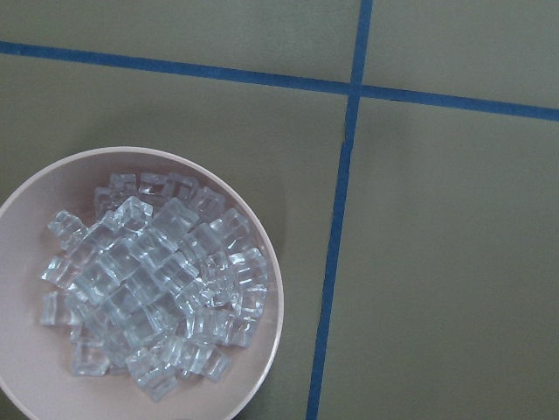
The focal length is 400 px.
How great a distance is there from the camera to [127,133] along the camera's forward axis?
35.0 cm

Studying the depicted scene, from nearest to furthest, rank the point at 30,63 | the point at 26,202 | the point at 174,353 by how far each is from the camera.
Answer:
1. the point at 26,202
2. the point at 174,353
3. the point at 30,63

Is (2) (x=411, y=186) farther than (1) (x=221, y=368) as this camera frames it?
Yes

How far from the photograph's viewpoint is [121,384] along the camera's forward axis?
32.0 centimetres

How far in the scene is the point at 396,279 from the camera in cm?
35.8

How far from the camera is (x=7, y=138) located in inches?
13.77

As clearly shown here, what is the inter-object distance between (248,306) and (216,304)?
0.025m

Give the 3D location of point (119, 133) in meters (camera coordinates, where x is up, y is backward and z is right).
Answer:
(0.065, -0.350, -0.140)

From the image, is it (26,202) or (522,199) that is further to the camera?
(522,199)

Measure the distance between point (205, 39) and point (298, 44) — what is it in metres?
0.079

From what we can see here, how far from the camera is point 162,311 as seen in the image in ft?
0.992

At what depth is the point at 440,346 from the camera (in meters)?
0.361

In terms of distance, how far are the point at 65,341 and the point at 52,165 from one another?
14.7 centimetres

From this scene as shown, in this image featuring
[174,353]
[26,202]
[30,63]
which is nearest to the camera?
[26,202]

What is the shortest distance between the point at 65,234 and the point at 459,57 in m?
0.354

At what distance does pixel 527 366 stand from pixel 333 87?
0.998 feet

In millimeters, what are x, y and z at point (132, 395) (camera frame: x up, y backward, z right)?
(-146, -317, -116)

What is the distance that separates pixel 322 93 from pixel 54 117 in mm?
233

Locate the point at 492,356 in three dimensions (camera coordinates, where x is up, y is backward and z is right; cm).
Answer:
(-13.3, -36.2, 19.0)

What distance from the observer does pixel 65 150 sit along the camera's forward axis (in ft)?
1.150

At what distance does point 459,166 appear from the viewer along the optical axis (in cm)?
35.2

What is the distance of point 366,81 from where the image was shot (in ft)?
1.140

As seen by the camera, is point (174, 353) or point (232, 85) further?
point (232, 85)
